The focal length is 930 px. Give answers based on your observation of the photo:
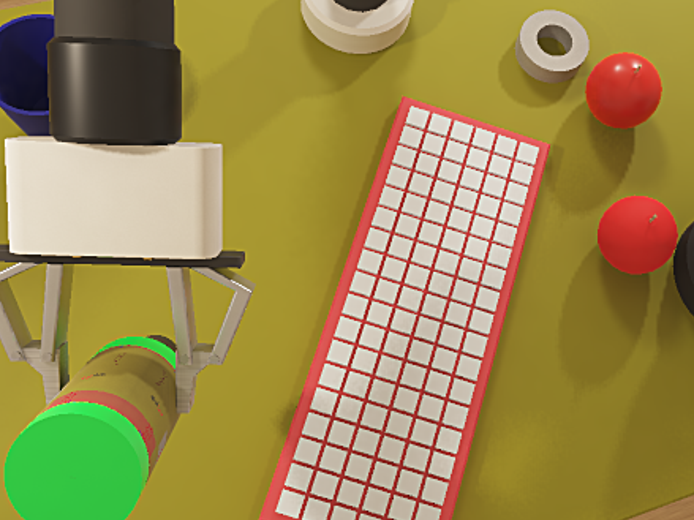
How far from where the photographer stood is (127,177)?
45.5 cm

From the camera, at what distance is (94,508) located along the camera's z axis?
40.7cm

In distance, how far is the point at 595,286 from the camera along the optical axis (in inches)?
29.01

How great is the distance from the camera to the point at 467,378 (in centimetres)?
68.8

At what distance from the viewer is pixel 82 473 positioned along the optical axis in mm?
405

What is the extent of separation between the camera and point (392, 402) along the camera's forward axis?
2.229 feet

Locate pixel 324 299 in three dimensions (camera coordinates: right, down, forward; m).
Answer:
(-0.016, 0.031, 0.718)

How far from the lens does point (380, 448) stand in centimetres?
66.7

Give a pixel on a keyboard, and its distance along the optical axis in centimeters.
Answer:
(410, 342), 69.6 centimeters

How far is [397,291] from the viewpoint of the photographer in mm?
709

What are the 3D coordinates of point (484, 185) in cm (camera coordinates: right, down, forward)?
(11.1, -6.0, 74.2)

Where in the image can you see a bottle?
(95, 441)
